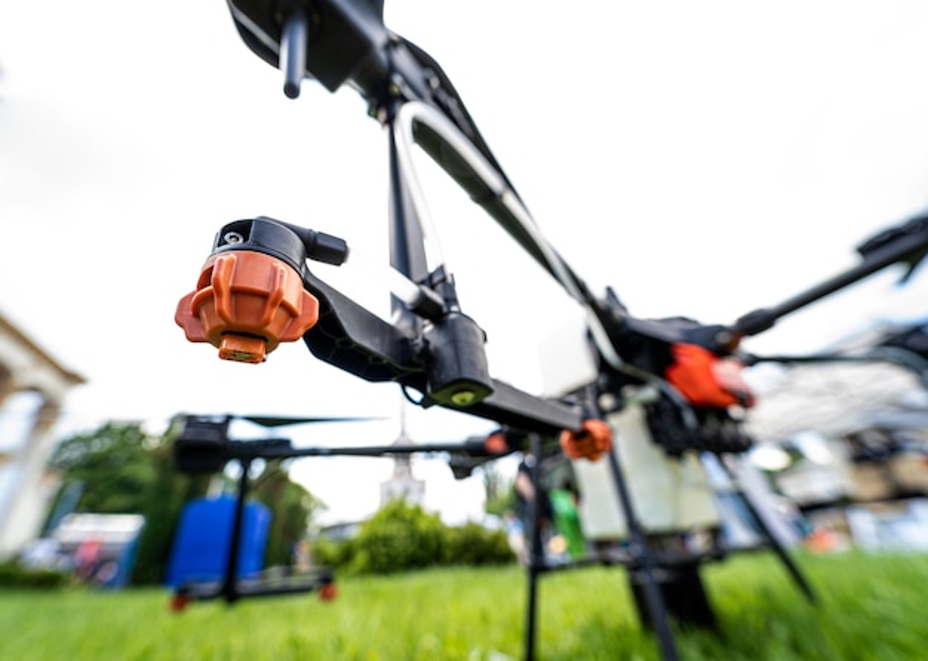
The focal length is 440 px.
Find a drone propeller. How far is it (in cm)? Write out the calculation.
Location: (300, 420)
Opposite edges: (236, 417), (383, 418)
Size in the image = sqrt((383 - 236)^2 + (418 - 417)^2) = 147 px
Real size: about 52.1 cm
Distance = focal length * real size / size in the image = 440 * 52.1 / 147 = 155.9 cm
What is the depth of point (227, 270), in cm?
82.5
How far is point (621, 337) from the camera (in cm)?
208.6
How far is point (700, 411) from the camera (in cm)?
208.5
